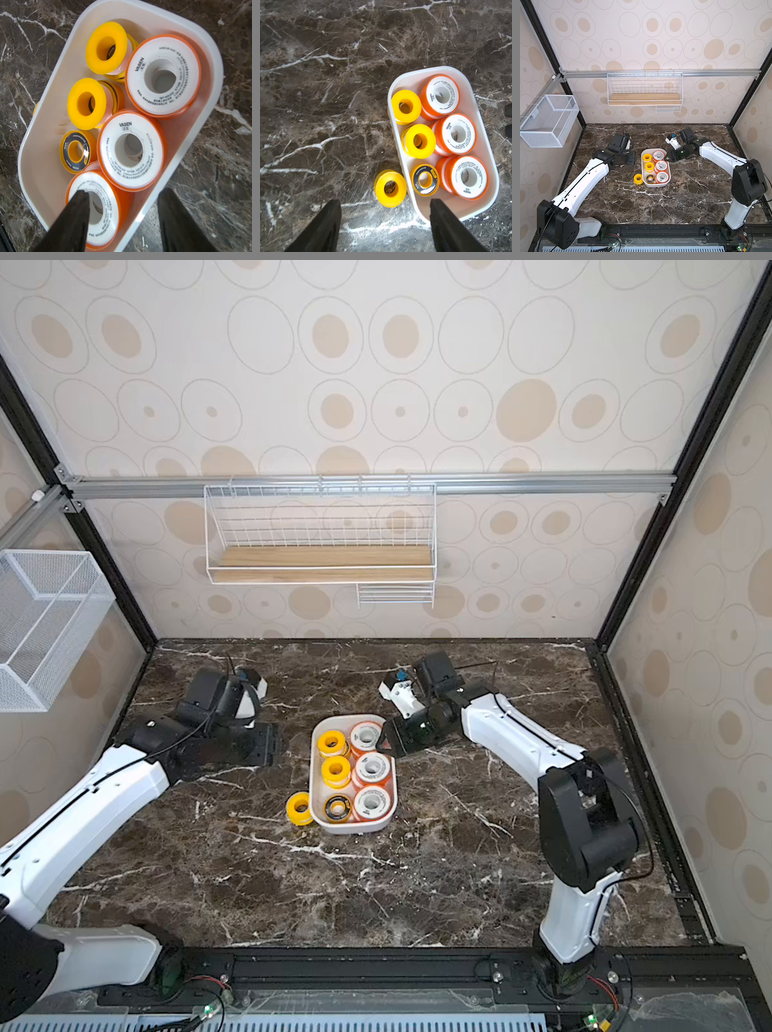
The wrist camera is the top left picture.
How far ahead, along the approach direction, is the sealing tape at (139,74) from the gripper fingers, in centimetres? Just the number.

10.0

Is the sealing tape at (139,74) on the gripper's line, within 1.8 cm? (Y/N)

N

